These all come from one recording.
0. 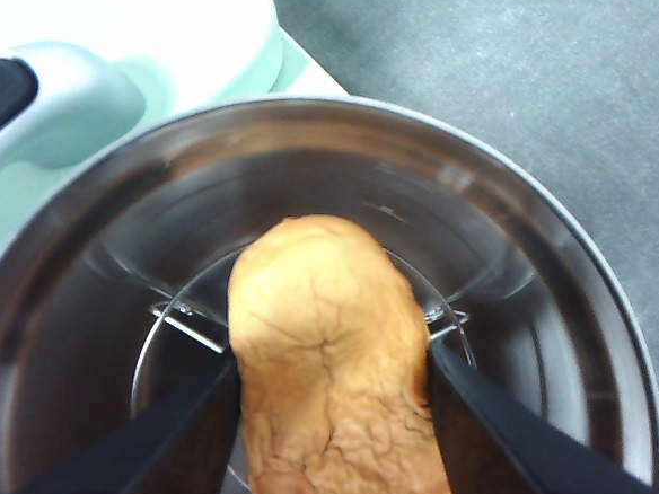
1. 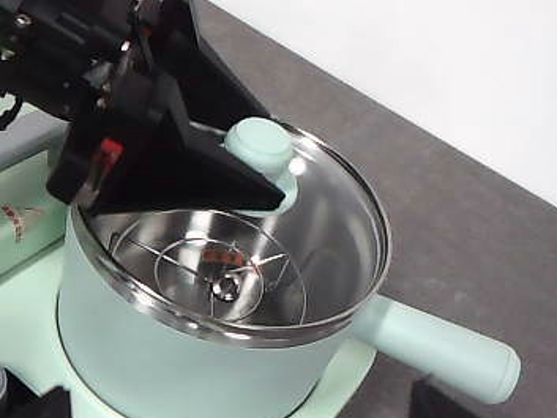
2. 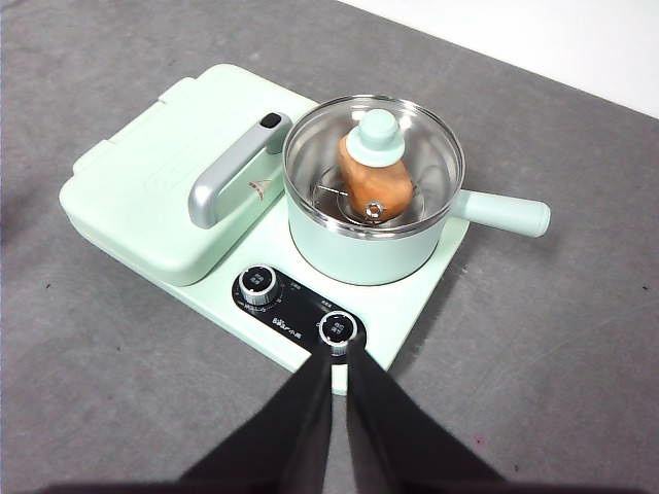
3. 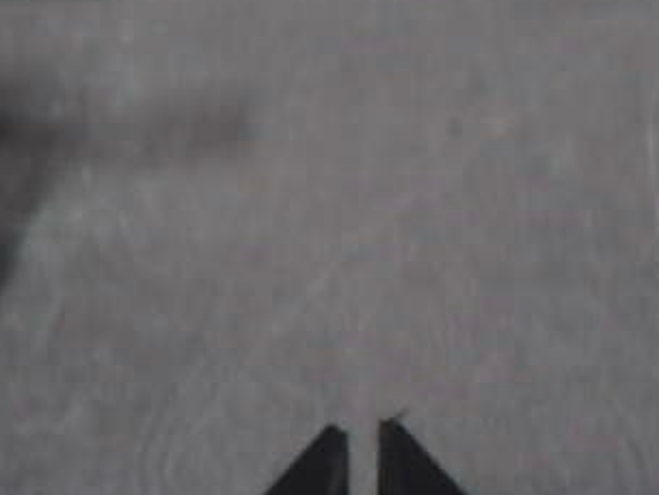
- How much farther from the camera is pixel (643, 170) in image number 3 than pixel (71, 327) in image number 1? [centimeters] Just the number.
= 9.2
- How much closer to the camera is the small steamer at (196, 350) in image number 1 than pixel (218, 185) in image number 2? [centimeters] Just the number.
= 10.7
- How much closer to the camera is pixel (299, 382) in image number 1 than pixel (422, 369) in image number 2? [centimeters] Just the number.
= 10.8
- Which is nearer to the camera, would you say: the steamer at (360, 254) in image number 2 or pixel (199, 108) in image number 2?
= steamer at (360, 254) in image number 2
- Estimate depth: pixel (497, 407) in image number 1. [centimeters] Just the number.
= 49.1
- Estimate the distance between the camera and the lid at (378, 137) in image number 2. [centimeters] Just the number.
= 36.4
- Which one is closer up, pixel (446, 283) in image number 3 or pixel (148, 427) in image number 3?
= pixel (148, 427) in image number 3
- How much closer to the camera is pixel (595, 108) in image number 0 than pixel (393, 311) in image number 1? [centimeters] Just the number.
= 9.9
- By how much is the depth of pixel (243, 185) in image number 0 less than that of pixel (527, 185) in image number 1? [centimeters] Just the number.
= 57.5
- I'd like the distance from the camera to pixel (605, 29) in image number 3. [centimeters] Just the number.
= 55.8
